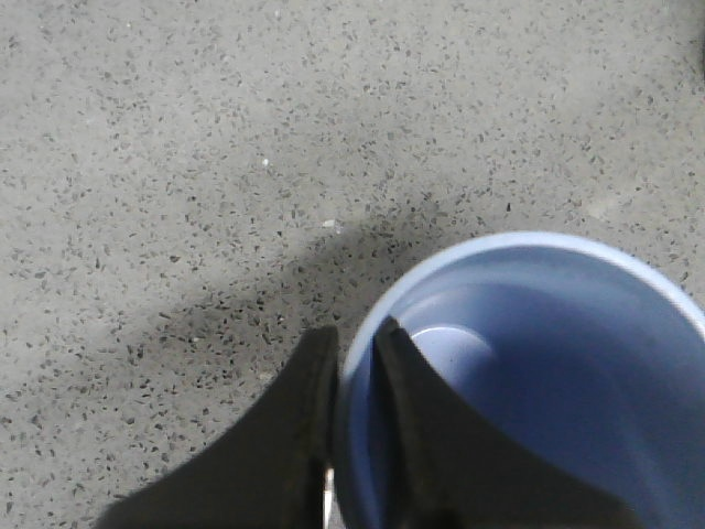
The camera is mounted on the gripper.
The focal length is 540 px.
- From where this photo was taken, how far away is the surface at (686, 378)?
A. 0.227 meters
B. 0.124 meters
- B. 0.124 meters
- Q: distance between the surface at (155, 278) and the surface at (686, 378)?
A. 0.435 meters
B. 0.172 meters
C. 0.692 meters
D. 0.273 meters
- B. 0.172 meters
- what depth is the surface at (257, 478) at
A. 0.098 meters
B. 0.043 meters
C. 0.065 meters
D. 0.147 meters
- C. 0.065 meters
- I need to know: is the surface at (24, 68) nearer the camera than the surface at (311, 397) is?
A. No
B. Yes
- A. No
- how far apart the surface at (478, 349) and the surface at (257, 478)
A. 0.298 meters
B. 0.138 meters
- B. 0.138 meters
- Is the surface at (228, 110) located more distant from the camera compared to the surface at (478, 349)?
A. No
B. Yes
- B. Yes
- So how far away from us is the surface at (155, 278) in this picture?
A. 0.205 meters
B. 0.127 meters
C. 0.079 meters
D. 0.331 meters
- A. 0.205 meters
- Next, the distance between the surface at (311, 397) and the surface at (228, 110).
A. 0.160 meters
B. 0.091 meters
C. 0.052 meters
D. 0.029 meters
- A. 0.160 meters
